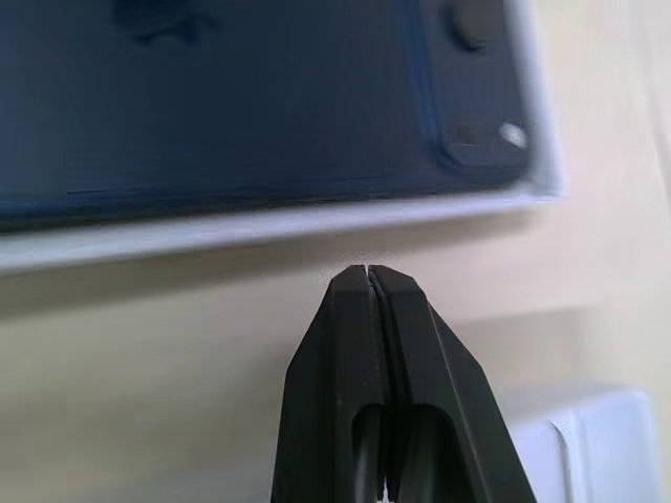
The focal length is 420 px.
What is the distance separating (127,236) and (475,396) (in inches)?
2.85

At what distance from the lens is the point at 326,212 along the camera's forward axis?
101 millimetres

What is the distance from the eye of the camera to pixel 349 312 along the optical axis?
72 millimetres

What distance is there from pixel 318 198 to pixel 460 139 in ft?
0.173

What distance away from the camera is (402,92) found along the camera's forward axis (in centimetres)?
11.2

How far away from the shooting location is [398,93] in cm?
11.2

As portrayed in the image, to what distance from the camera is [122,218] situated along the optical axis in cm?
8.2

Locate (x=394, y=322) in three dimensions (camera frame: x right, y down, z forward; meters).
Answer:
(0.011, 0.012, 0.070)

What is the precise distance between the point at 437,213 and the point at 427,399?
0.072 m

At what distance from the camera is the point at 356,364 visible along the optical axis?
0.205ft

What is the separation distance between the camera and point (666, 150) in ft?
0.716

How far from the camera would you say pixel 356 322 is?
0.070 meters

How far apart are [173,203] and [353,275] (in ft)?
0.128

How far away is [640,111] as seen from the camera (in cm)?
20.9

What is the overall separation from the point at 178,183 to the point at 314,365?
4.5cm

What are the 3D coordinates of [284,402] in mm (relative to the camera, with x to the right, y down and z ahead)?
(-7, 23, 62)

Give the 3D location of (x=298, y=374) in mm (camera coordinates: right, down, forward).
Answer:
(-5, 19, 65)

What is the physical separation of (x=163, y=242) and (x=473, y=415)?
6.9 centimetres
